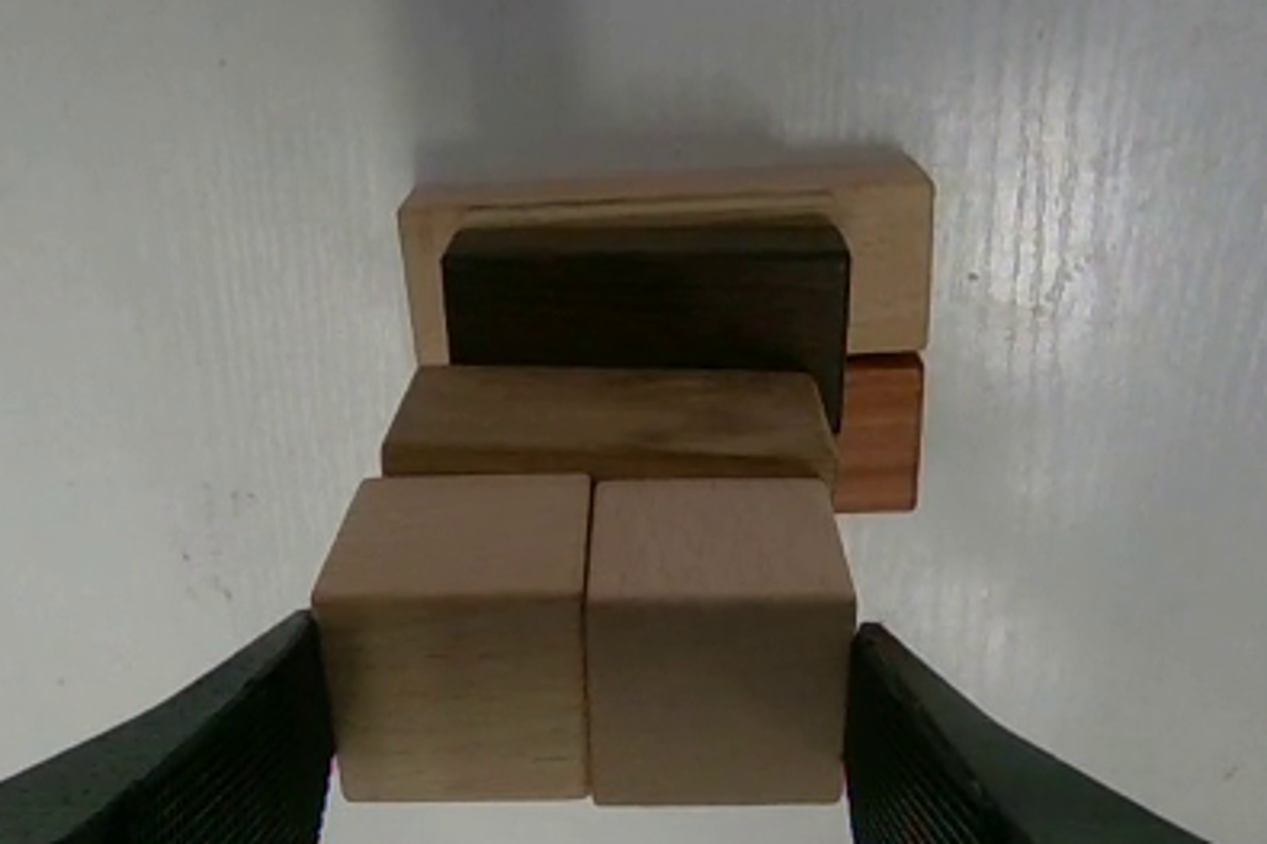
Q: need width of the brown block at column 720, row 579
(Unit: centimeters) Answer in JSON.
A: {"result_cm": 3}
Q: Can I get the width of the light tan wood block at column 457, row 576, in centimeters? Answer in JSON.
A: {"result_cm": 3}
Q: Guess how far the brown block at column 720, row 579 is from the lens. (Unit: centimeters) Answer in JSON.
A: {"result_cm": 14}
